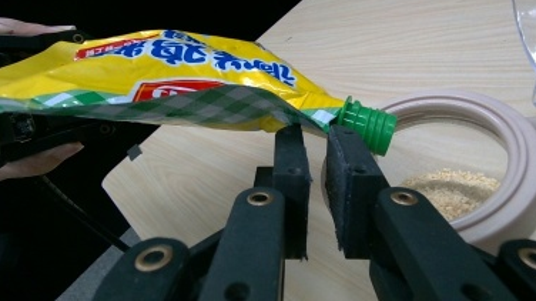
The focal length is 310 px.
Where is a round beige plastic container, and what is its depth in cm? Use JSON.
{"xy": [508, 173], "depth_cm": 9.7}
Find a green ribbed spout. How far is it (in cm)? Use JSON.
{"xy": [367, 126], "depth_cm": 10.7}
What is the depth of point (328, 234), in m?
0.223
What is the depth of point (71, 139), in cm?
18.1
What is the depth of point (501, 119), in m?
0.111
